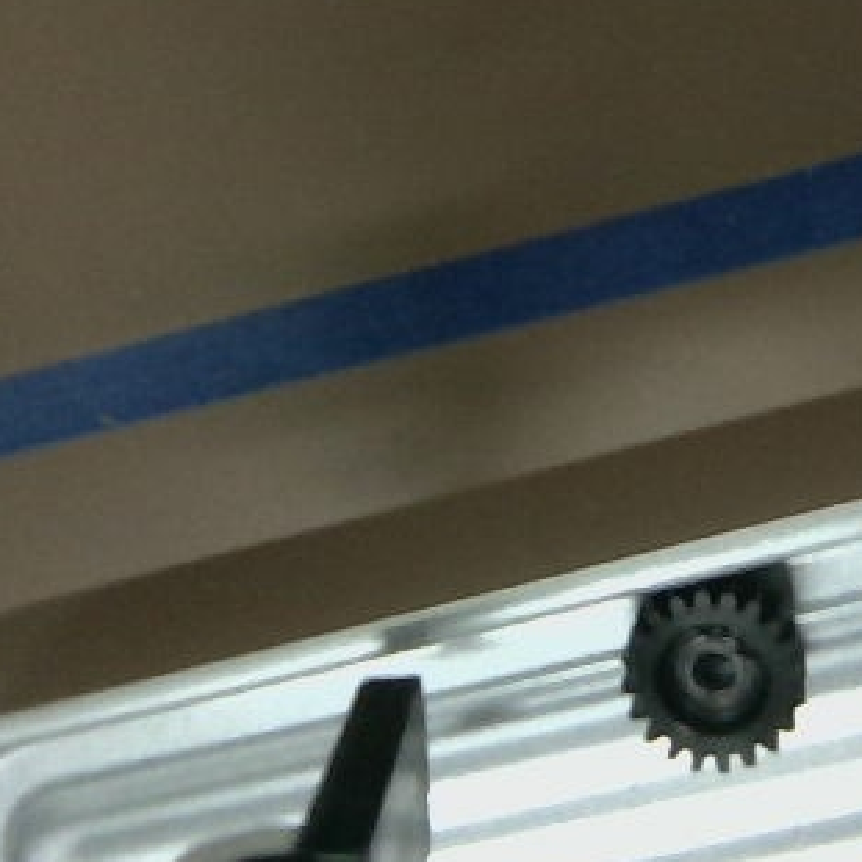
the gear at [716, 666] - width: 0.020 metres.
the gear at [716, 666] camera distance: 0.152 metres.
